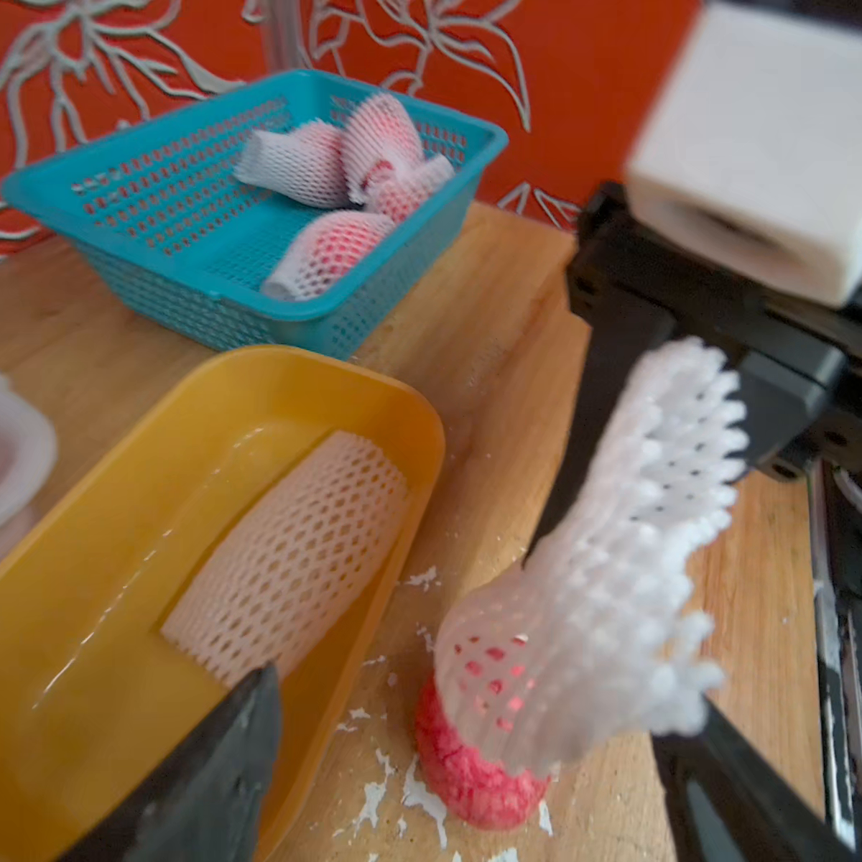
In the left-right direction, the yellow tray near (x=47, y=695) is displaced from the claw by 7.6 inches left.
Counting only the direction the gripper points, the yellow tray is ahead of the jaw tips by 3.2 inches.
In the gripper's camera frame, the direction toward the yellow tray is down.
